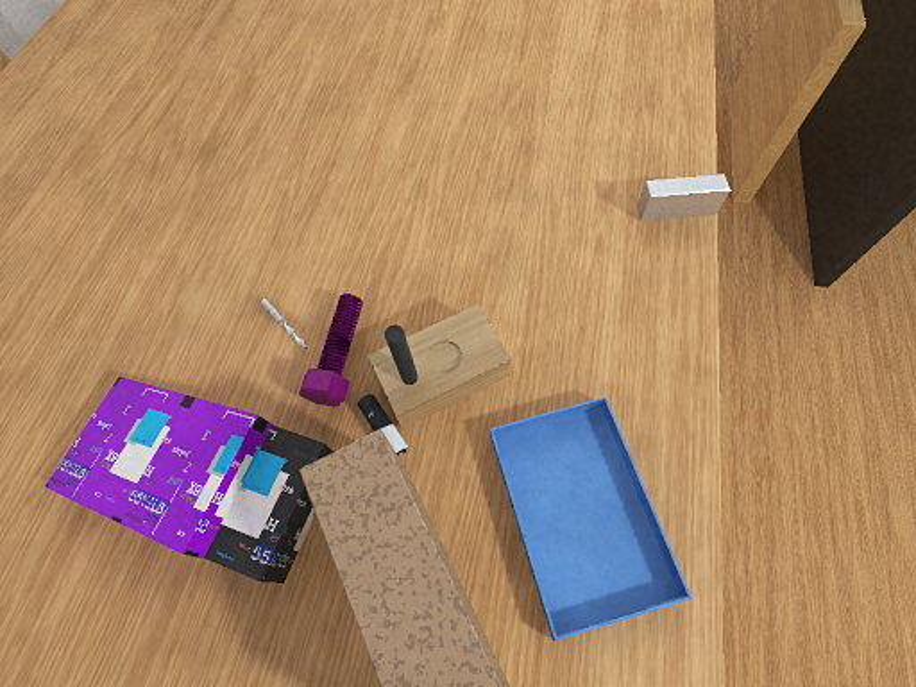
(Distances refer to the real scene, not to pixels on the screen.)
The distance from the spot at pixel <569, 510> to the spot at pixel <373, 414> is 15.3 centimeters.
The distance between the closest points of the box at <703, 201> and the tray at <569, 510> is 17.7 centimeters.
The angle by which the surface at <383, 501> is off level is 0°.
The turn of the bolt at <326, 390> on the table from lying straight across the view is 80°.
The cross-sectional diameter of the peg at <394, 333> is 1.2 centimeters.
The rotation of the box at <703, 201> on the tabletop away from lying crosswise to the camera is 4°.
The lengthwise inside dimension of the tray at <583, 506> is 13.1 centimeters.
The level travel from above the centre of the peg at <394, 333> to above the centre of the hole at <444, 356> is 2.9 centimeters.
